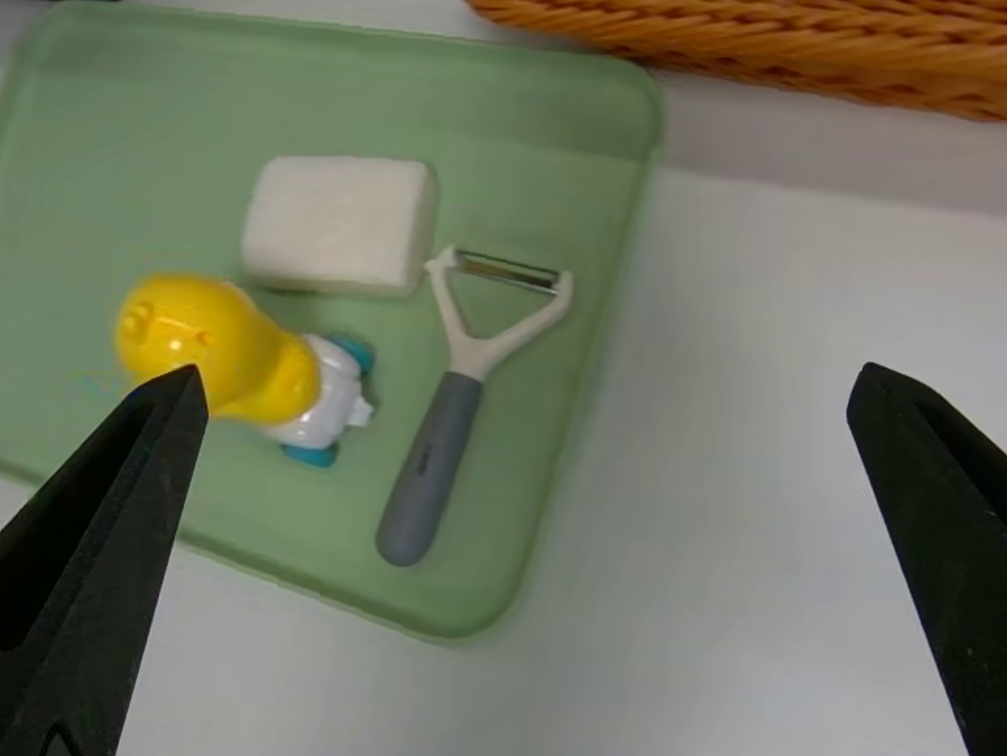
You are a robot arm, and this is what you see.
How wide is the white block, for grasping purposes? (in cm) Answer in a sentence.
The real-world width of the white block is close to 6.2 cm.
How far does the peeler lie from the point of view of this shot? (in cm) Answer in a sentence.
The peeler lies at roughly 35.3 cm from the camera.
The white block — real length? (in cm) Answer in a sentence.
The maximum extent of the white block is roughly 8.8 cm.
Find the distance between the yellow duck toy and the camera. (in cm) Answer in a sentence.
The range from the camera to the yellow duck toy is 34.3 cm.
